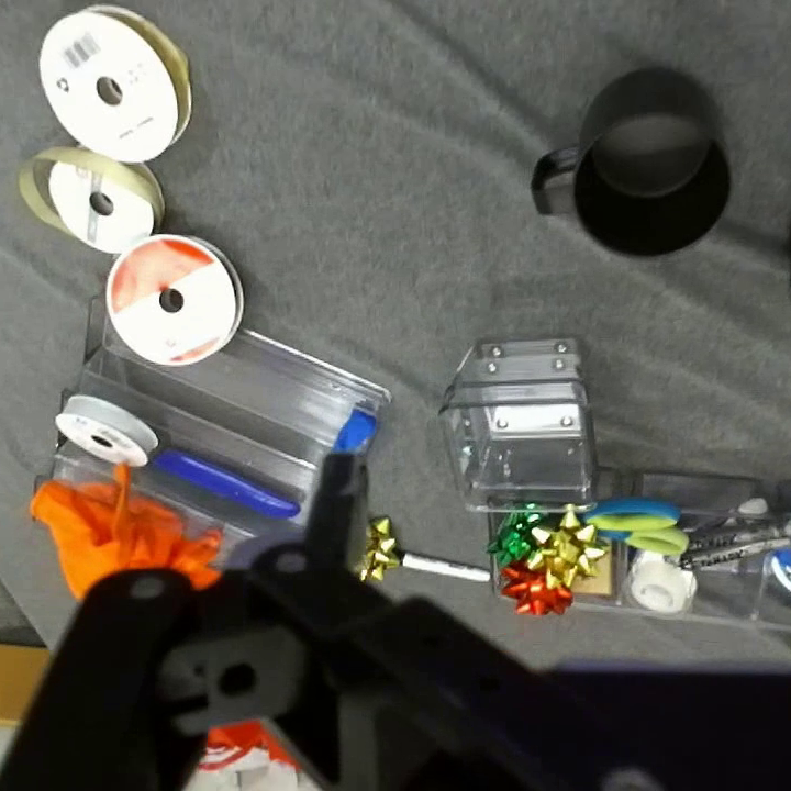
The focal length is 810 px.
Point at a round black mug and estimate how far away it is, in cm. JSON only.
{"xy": [654, 164], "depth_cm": 49.8}
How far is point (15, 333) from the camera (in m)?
0.738
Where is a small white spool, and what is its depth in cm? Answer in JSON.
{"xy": [106, 427], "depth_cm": 68.2}
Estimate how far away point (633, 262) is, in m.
0.572
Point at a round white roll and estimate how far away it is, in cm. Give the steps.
Position in the image: (660, 582)
Endpoints: (629, 572), (692, 599)
Size in the image = sqrt((692 - 629)**2 + (599 - 572)**2) = 69 px
Real size ~ 6.0 cm
Depth = focal length * real size / size in the image = 810 * 6.0 / 69 = 70.4 cm
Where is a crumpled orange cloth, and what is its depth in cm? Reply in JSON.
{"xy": [112, 538], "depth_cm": 69.5}
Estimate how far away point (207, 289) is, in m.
0.635
